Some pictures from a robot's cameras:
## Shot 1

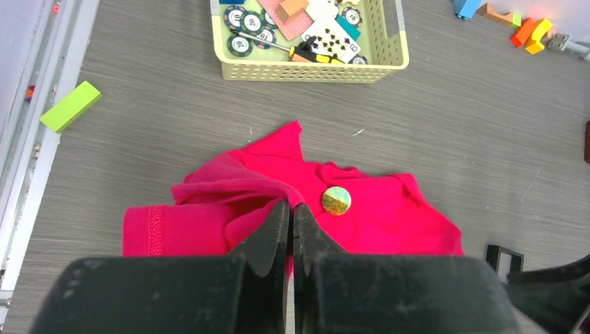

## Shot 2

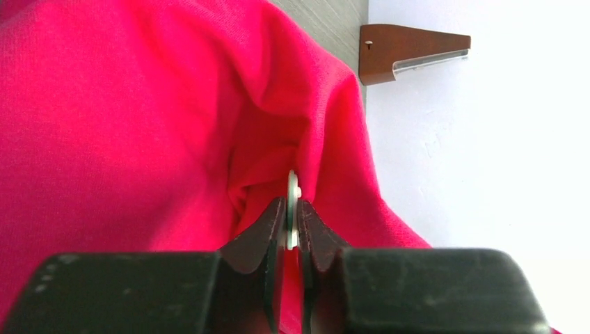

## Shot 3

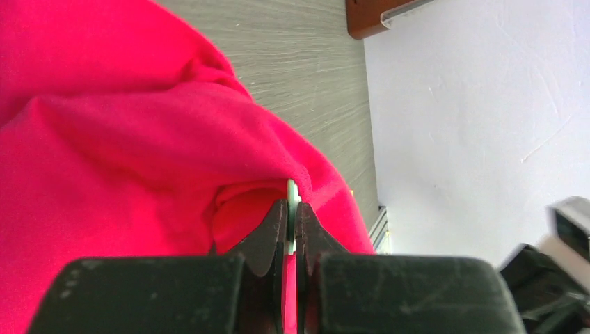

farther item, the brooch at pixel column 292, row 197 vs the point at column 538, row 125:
point at column 538, row 125
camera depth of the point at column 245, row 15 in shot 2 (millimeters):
152
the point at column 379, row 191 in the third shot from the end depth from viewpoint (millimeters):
490
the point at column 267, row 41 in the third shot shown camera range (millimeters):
375
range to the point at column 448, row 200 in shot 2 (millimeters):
667
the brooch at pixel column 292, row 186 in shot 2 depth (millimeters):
145
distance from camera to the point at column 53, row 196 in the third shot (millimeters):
180
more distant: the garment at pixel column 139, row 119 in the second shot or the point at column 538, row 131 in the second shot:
point at column 538, row 131 in the second shot
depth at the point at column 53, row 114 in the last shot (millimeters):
179
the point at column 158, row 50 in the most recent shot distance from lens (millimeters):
237
